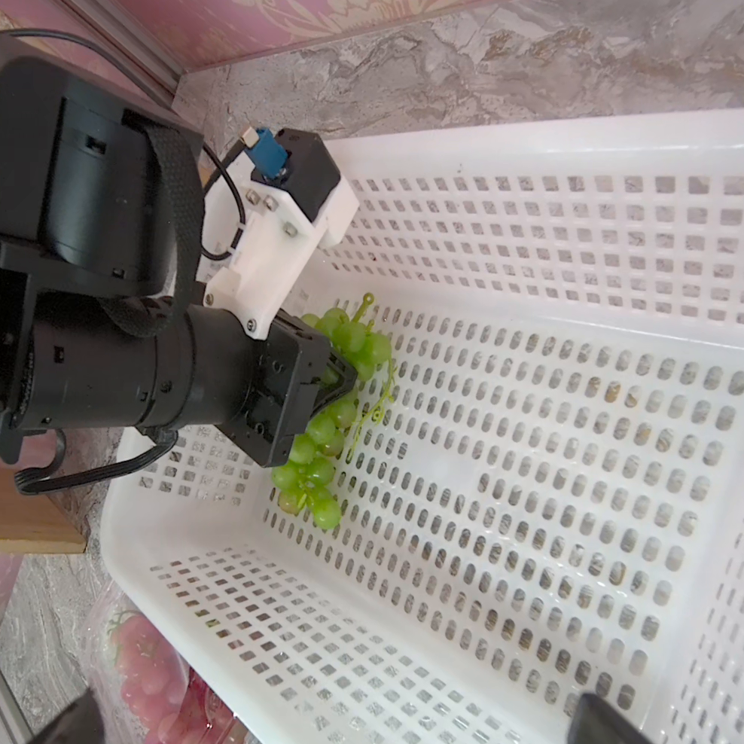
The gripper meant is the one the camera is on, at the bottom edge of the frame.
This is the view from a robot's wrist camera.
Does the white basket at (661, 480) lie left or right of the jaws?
Right.

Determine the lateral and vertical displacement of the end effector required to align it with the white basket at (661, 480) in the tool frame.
157 millimetres to the right, then 37 millimetres down.

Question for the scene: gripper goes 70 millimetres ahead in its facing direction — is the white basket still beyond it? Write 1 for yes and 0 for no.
1

